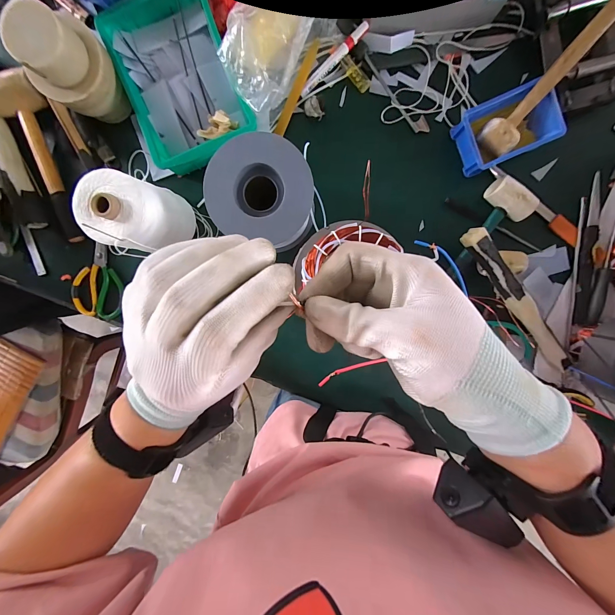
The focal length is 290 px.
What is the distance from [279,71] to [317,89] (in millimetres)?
71

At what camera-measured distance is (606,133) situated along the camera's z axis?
1.667ft

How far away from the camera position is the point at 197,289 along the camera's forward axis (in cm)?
13.9

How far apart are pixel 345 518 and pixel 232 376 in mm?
135

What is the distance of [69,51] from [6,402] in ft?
3.11

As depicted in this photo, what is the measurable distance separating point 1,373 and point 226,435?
87.4cm

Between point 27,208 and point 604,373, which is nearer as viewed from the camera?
point 604,373

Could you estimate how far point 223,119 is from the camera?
0.45 metres

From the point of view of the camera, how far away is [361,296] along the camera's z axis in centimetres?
18.6

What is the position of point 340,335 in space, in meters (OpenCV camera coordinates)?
(0.019, 0.016, 0.165)

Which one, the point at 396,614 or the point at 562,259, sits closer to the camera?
the point at 396,614

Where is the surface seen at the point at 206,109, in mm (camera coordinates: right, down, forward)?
(-170, -332, 480)

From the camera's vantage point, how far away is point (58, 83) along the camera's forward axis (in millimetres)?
413

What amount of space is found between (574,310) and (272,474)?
0.60 meters

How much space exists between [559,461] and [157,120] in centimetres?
65.5

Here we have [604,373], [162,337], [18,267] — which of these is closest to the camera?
[162,337]

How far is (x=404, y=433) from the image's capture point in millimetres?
388

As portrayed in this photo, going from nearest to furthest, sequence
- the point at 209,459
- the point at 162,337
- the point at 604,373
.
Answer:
1. the point at 162,337
2. the point at 604,373
3. the point at 209,459

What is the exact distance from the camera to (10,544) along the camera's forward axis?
21.3 cm

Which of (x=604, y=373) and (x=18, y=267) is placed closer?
(x=604, y=373)

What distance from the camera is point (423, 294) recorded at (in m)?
0.15

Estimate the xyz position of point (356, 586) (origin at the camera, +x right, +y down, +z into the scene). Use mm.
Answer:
(28, 159, 163)

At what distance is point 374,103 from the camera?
0.51 m
